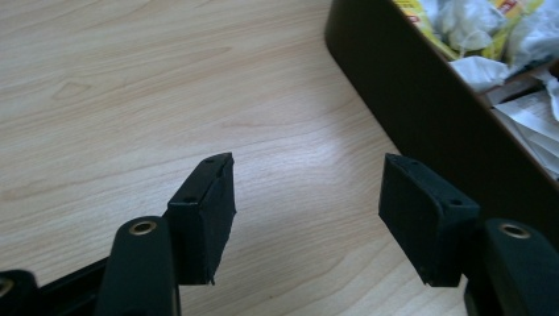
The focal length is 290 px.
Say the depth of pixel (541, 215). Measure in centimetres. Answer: 10.9
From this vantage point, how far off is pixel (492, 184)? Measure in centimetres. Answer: 12.3
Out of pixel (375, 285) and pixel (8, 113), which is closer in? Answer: pixel (375, 285)
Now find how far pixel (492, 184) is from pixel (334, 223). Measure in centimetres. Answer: 7.4
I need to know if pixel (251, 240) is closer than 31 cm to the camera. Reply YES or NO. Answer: YES
